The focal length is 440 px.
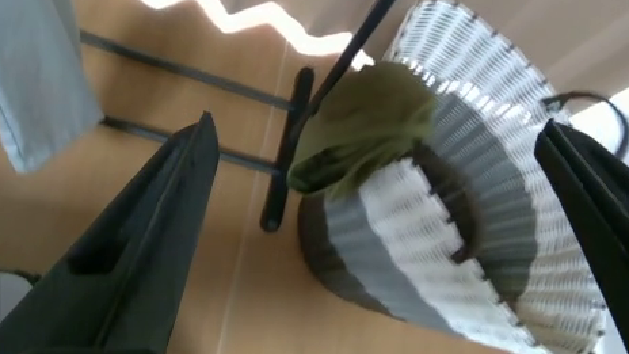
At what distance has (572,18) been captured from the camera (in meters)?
0.900

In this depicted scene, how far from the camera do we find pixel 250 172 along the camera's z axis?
3.078 ft

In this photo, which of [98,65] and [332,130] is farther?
[98,65]

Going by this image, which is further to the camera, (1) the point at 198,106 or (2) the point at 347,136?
(1) the point at 198,106

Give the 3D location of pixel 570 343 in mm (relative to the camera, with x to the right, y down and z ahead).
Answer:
(346, 226, 584)

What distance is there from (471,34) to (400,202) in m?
0.320

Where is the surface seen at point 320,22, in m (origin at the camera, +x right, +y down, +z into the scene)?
(0.015, -0.351, 0.992)

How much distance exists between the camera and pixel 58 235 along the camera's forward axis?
31.70 inches

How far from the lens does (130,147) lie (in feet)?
2.870

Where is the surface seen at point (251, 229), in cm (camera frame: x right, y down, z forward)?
(-12.4, 10.6, 91.4)

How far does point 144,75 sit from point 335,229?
50.2cm

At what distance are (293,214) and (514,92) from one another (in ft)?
1.637

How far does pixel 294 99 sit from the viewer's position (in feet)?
3.283

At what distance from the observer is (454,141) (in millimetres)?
864

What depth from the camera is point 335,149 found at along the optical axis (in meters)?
0.560

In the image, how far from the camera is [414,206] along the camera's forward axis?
0.548 metres

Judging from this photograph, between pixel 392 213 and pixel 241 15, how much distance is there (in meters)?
0.629

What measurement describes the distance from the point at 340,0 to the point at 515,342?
0.714 m

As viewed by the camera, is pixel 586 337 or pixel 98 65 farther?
pixel 98 65

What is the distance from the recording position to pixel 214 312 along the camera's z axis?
856 mm

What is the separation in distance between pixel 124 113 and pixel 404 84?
59.5 centimetres
